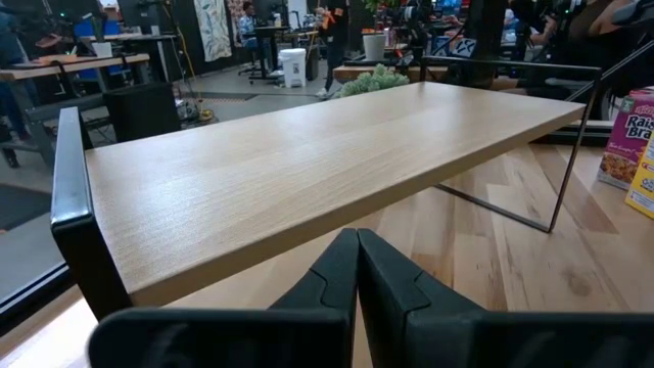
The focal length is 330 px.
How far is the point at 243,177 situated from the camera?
0.667 feet

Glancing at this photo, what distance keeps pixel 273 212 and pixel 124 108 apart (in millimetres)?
3469

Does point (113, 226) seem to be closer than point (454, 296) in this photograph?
No

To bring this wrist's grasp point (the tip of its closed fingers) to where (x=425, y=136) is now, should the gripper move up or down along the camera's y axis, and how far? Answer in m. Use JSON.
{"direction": "up", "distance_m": 0.058}

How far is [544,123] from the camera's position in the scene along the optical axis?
0.903 feet

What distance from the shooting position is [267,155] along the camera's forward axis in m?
0.234

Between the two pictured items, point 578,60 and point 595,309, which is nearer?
point 595,309

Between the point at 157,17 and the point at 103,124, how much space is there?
1.264 meters

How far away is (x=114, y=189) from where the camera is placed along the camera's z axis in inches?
7.57

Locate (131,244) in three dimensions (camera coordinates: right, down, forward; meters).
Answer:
(-0.085, 0.025, 0.142)

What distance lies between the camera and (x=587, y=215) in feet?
1.331

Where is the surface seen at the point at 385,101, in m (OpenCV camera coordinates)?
(0.061, -0.092, 0.358)

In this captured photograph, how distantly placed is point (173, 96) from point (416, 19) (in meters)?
2.718

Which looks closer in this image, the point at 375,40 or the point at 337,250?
the point at 337,250

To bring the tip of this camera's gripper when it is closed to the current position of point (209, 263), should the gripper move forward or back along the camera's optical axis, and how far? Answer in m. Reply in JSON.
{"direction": "forward", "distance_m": 0.026}

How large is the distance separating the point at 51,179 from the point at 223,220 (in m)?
3.398

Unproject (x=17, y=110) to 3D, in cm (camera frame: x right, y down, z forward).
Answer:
(-282.1, -68.8, 297.1)

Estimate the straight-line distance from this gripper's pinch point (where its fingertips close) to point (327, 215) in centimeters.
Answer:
5.8

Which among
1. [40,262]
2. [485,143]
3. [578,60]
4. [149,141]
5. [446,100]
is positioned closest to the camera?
[485,143]

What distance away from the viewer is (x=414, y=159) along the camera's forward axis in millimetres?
217

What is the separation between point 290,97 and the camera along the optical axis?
4.883 m

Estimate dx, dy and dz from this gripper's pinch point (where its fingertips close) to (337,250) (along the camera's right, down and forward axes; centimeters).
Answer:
(-0.8, -0.2, -2.4)

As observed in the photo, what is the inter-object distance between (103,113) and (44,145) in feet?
2.573

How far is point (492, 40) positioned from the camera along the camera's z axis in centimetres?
60.4

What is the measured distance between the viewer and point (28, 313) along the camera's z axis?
303 millimetres

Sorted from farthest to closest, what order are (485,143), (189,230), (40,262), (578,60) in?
(40,262) > (578,60) > (485,143) > (189,230)

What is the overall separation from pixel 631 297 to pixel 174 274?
0.369 metres
